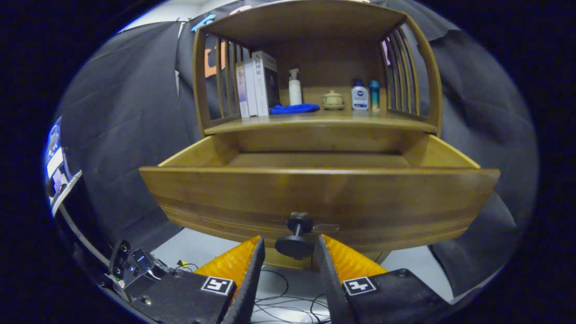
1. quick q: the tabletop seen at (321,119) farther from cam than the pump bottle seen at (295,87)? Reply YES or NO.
NO.
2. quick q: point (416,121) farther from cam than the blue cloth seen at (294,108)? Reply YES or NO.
NO.
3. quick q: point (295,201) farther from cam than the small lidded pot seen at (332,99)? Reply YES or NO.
NO.
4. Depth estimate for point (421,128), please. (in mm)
239 mm, roughly.
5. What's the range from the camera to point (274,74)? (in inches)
Close to 21 in.
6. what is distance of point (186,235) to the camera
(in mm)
Maybe 903 mm.
